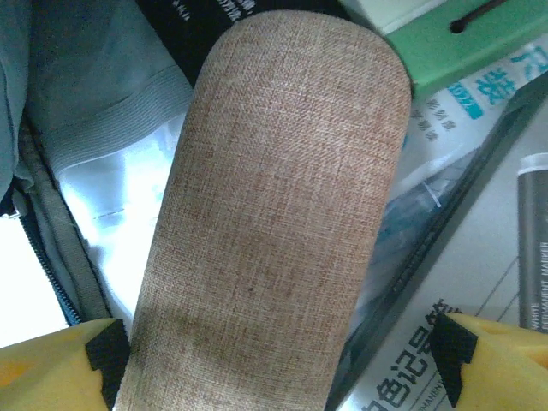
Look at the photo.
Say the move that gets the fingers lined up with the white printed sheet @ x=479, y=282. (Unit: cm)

5.6cm to the right and 1.2cm up.

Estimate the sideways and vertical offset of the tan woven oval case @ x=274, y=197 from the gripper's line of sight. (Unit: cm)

0.2cm to the left and 3.7cm up.

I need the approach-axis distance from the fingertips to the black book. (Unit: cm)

7.1cm.

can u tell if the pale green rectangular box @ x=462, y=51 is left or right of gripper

Right.

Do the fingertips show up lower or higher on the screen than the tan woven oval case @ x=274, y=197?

Lower.

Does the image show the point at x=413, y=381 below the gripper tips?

Yes.

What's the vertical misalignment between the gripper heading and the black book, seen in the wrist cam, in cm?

7.8cm up.

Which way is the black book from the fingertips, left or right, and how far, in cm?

3.2cm to the left.

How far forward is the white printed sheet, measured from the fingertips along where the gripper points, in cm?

0.5cm.

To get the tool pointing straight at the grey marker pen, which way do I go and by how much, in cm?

6.8cm to the right and 2.4cm up.

